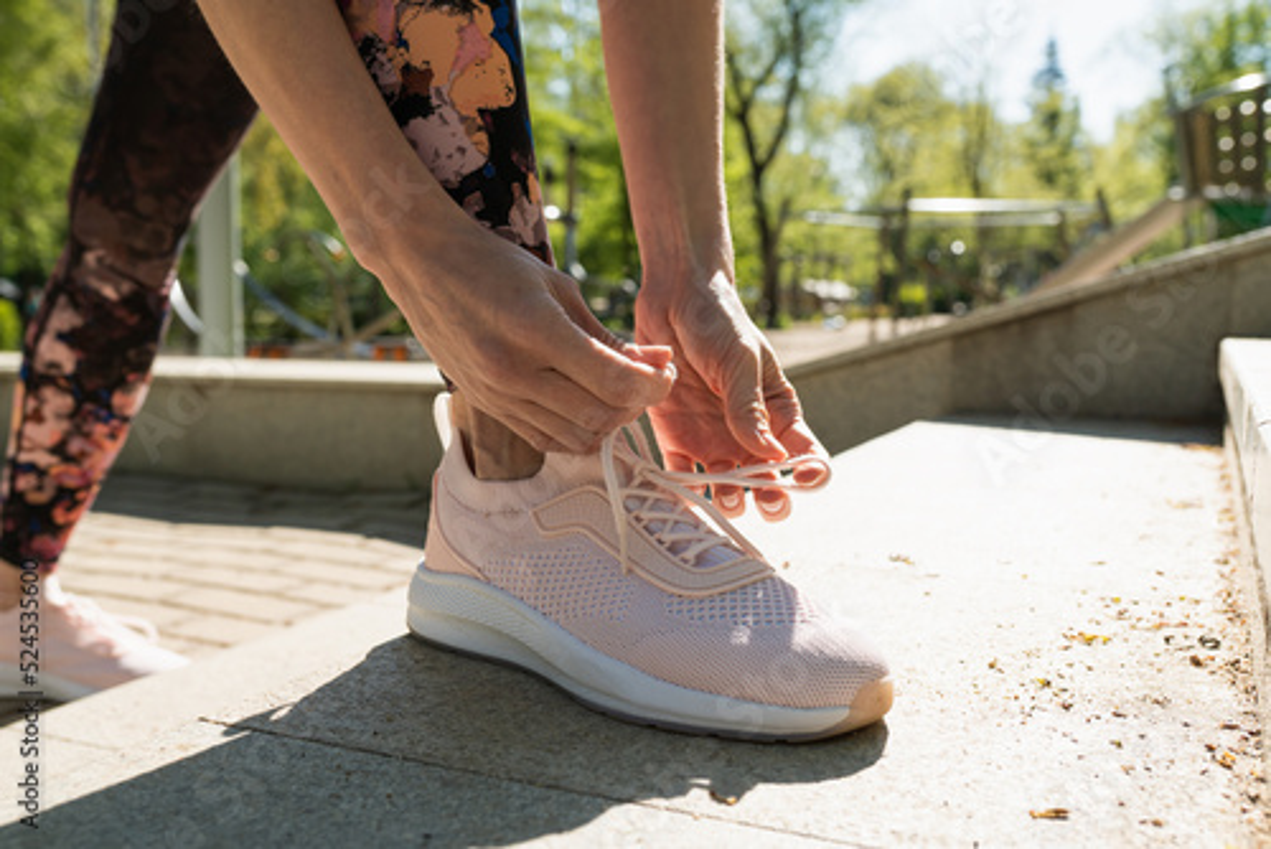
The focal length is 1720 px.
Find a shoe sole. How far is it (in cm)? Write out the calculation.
Pixel: (611, 677)
Edges: (413, 606), (880, 718)
Apparent span = sqrt((880 - 413)**2 + (718 - 606)**2) = 480 px
Real span ~ 24.9 cm
Depth = focal length * real span / apparent span = 1720 * 24.9 / 480 = 89.2 cm
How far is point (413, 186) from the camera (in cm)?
82.0
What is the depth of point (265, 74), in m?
0.815
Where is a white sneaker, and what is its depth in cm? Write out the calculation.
Pixel: (636, 598)
Edges: (433, 517), (890, 700)
Apparent span = sqrt((890 - 433)**2 + (700 - 517)**2) = 492 px
Real span ~ 25.6 cm
Depth = focal length * real span / apparent span = 1720 * 25.6 / 492 = 89.5 cm
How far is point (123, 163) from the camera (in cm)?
119.2
